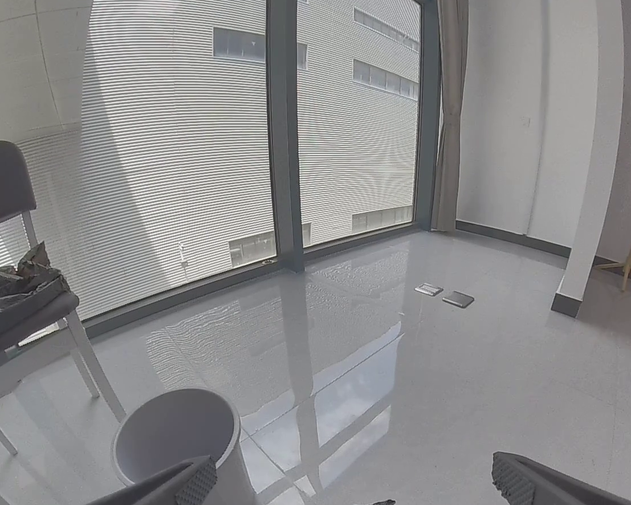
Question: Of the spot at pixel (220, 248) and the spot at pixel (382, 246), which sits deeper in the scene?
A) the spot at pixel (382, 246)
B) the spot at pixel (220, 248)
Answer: A)

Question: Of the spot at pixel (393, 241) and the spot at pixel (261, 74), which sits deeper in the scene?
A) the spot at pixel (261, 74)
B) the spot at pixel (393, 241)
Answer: B)

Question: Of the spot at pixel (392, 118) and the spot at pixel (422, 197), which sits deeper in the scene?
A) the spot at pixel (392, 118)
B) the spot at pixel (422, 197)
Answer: B)

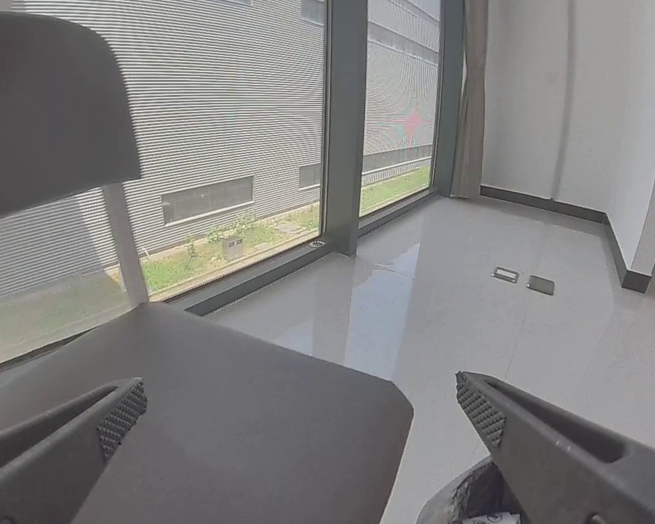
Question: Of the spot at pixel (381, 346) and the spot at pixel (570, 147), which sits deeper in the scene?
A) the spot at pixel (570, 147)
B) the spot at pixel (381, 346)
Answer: A)

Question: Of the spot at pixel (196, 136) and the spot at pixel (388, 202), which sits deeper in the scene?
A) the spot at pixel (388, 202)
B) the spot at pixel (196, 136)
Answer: A)

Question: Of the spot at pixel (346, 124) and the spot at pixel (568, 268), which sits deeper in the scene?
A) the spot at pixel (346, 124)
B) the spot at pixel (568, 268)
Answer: B)

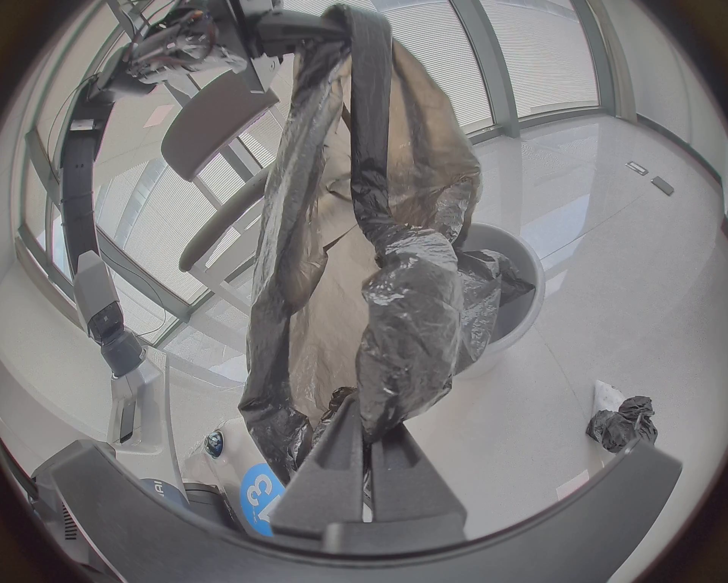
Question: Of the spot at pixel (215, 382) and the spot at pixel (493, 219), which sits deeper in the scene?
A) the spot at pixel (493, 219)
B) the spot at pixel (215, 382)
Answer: B)

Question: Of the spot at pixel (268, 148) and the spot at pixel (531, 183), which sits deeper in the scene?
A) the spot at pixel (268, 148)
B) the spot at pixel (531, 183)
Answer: A)

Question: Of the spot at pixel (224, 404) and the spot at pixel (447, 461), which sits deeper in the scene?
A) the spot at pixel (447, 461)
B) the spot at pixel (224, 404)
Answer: B)

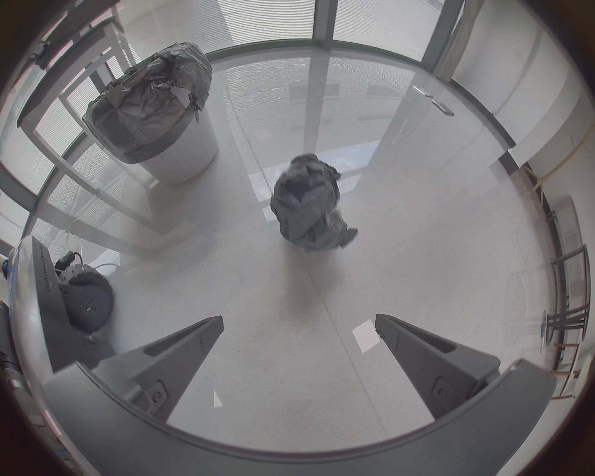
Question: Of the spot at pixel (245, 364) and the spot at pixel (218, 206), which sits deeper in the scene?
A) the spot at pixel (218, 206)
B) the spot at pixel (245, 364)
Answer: A)

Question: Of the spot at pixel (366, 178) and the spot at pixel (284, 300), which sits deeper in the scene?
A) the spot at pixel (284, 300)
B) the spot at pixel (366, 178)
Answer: B)

